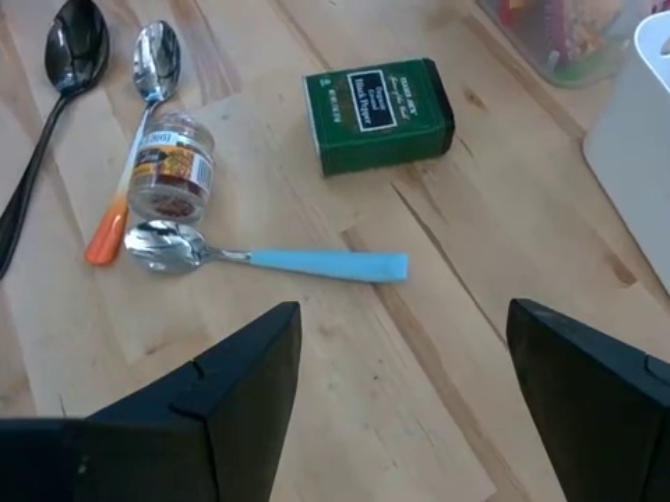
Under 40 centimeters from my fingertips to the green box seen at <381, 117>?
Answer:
Yes
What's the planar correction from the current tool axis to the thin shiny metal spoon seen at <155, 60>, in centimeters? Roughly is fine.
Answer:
Left by 15 centimeters, up by 7 centimeters
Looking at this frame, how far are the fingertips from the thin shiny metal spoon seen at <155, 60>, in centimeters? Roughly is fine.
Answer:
Around 28 centimeters
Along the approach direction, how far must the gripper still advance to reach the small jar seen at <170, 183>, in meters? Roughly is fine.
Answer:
Around 0.14 meters
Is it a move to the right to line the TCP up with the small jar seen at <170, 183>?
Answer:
No
